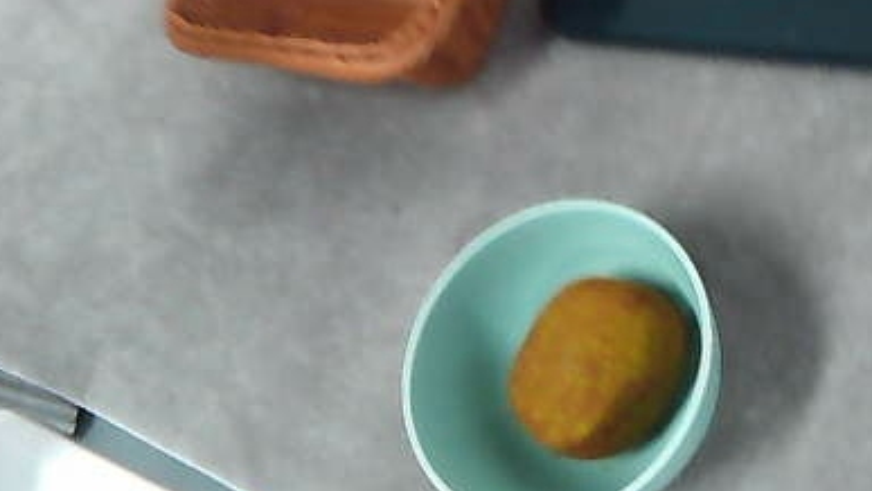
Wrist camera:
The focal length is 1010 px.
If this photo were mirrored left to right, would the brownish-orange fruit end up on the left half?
yes
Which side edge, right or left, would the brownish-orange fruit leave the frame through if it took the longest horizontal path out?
left
